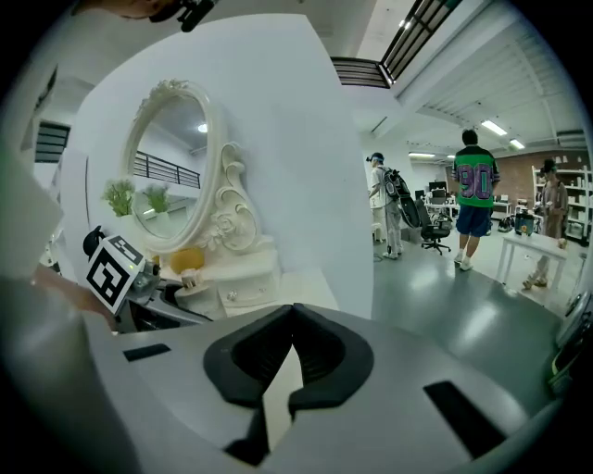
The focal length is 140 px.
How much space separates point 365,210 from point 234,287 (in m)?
0.422

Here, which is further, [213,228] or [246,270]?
[213,228]

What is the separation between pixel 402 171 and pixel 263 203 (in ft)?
13.541

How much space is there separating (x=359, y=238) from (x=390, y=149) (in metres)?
3.937

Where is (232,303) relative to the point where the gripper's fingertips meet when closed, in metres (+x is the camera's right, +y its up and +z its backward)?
(-0.138, -0.103, -0.177)

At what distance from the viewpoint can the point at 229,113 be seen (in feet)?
1.153

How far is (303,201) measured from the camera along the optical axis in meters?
0.410

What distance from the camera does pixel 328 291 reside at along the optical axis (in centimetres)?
31.9

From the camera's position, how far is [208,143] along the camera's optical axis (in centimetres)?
32.7

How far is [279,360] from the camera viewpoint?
0.083 meters

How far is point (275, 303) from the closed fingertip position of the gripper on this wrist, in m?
0.217

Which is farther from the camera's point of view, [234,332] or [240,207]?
[240,207]

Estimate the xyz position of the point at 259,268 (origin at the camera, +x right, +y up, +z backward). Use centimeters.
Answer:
(-7.7, -7.3, -28.7)

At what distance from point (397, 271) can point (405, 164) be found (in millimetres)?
3085

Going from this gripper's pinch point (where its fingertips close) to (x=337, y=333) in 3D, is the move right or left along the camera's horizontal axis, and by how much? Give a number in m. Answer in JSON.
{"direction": "right", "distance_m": 0.029}

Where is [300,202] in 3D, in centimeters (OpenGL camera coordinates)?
(1.3, 9.7, -41.0)

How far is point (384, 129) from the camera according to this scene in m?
2.410

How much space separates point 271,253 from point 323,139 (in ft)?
1.234

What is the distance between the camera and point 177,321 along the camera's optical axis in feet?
0.413

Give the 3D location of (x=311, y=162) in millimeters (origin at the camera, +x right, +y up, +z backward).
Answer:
(46, 216, -390)

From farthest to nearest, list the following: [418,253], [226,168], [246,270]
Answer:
[418,253] > [226,168] > [246,270]

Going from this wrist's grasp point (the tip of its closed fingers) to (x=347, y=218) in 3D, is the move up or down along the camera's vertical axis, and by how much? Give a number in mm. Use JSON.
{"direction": "up", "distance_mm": 105}

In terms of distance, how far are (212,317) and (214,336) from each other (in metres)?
0.148

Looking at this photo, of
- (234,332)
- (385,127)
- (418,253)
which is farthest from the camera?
(385,127)

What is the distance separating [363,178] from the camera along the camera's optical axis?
15.61 inches

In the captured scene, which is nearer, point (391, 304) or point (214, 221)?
point (214, 221)

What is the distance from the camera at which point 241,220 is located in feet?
1.243
